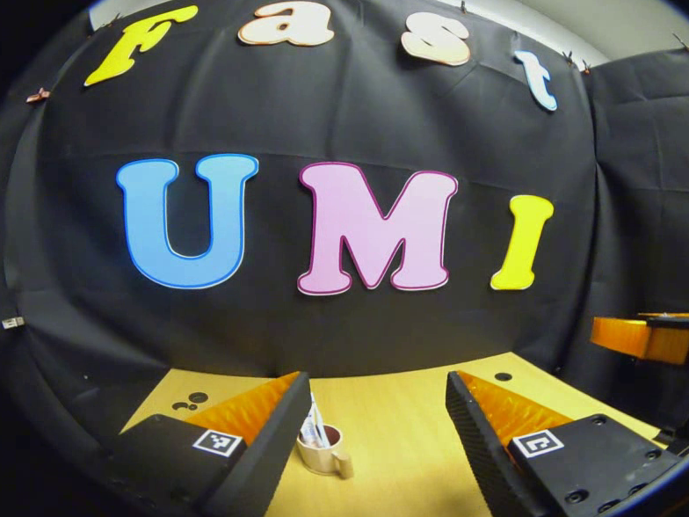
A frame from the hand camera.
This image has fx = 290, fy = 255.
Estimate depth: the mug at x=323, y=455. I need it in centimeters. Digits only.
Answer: 36.5
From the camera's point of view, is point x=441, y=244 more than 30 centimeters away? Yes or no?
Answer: Yes.
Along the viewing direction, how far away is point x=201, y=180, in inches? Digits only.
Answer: 21.0
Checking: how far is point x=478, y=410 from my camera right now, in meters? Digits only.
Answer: 0.095
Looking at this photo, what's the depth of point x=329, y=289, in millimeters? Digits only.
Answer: 623
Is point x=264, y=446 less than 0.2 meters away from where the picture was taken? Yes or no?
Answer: Yes.
